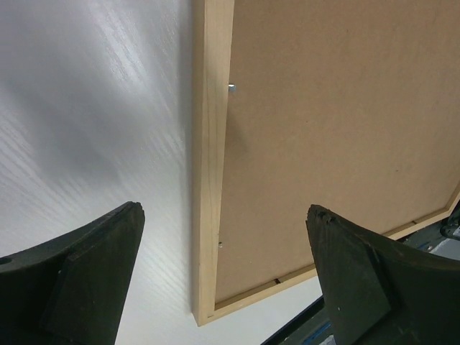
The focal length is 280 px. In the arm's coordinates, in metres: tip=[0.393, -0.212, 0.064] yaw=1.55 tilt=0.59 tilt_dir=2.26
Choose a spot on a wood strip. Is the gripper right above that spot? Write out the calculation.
Wood strip: at (213, 14)
Spot straight below the gripper: (198, 177)
Error right in the image: about 0.010 m
Error up in the image: about 0.090 m
Image right, in the arm's axes = (cos(yaw), sin(yaw)) = (cos(1.55), sin(1.55)) = (0.021, 1.000)
Image up, in the arm's axes = (-sin(yaw), cos(yaw)) = (-1.000, 0.021)
Move = error right * image right + error up * image up = 0.010 * (0.021, 1.000) + 0.090 * (-1.000, 0.021) = (-0.090, 0.012) m
Target = tip + move = (0.393, -0.212) + (-0.090, 0.012) = (0.303, -0.200) m
Length of the move = sqrt((-0.090)^2 + 0.012^2) = 0.091 m
Lined up (within 0.02 m)? 0.091 >= 0.02, so no
